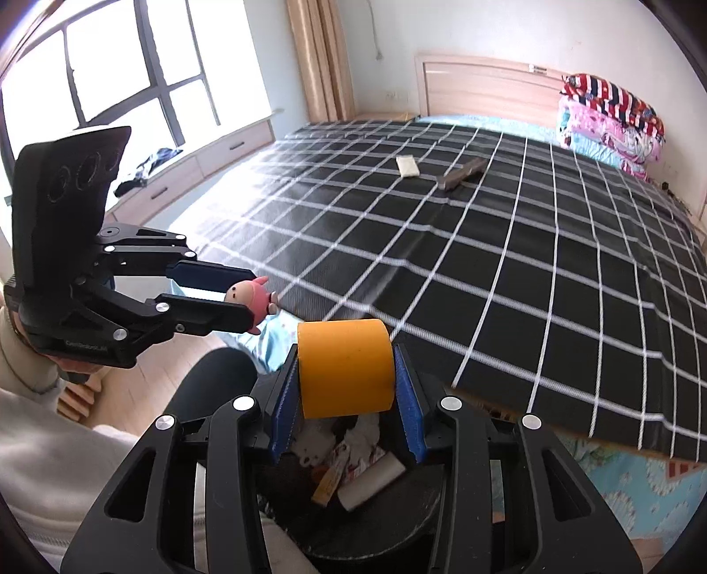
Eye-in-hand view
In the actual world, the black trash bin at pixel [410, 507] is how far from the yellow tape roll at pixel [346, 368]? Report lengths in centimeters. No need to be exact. 21 cm
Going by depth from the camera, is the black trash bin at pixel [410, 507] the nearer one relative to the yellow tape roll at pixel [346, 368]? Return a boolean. False
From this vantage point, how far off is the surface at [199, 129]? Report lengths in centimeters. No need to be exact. 163 cm
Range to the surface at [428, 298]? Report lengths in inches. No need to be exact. 7 in
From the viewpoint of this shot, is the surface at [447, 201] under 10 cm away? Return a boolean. False
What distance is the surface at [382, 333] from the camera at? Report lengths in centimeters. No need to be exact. 12 cm
